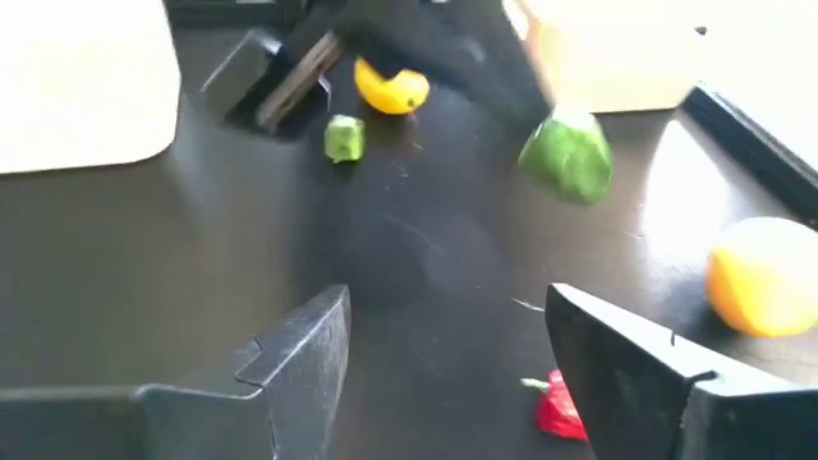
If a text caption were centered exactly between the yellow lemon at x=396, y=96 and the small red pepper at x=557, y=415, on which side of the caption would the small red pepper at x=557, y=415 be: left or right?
Right
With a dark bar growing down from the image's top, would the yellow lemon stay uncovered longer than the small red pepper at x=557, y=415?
No
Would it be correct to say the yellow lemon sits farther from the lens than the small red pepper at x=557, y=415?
Yes
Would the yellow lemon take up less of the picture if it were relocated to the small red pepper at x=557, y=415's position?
No
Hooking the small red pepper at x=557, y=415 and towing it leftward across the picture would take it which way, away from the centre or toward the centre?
Toward the centre
